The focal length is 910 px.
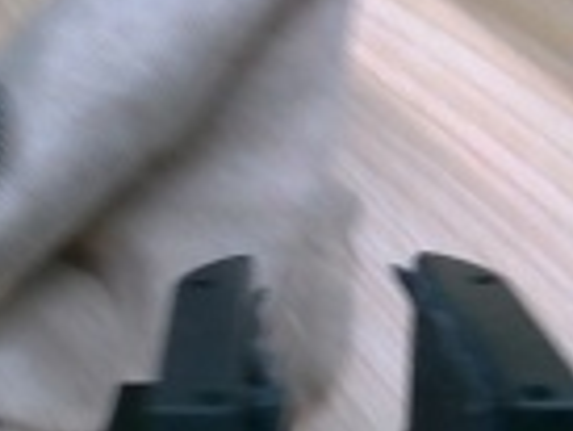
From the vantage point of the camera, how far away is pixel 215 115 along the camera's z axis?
0.098m

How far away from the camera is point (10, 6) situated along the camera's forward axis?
0.172m

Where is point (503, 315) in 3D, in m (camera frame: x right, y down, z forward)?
(0.020, 0.009, 0.083)

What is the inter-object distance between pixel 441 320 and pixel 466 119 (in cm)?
8.3

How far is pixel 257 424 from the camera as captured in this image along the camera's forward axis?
72mm

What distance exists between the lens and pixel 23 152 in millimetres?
96

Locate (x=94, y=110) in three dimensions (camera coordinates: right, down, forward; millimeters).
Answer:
(-21, -11, 98)

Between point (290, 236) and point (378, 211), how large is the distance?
1.96 inches

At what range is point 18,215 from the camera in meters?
0.097

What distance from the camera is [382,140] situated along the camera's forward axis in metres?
0.158

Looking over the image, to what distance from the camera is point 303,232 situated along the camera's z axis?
10.3 centimetres

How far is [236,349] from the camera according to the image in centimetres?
7.8

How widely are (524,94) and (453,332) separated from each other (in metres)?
0.093

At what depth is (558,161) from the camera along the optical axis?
0.157m

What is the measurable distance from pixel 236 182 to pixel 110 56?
1.9 cm

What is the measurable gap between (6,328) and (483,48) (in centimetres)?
10.7

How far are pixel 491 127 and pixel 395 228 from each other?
0.091 ft

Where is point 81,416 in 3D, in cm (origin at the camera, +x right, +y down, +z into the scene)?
(-2.2, 2.2, 9.8)
